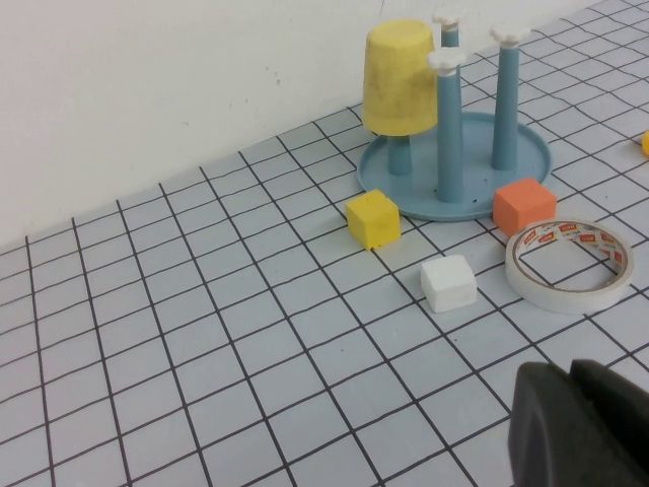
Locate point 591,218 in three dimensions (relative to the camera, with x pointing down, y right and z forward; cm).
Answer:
(-2.7, 23.0, 54.0)

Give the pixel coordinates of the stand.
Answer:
(527, 152)

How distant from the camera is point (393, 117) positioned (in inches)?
21.81

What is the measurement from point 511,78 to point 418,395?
291 mm

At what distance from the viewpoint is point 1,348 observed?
523mm

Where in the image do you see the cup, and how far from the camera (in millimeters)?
[401, 76], 530 millimeters

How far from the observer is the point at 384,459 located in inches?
15.45

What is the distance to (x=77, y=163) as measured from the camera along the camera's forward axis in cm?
63.7

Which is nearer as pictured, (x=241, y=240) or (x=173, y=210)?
(x=241, y=240)

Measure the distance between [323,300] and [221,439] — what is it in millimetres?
141

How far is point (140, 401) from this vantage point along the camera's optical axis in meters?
0.457

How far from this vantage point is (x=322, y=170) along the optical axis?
0.660m

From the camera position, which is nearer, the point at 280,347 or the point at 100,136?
the point at 280,347

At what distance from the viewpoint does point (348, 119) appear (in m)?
0.739

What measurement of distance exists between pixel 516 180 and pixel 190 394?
1.168 feet

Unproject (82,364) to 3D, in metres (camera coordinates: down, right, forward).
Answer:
(0.092, -0.194, 0.494)

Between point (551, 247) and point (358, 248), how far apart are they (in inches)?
6.42

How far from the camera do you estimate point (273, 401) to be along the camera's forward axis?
438mm

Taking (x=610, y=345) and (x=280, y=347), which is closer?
(x=610, y=345)
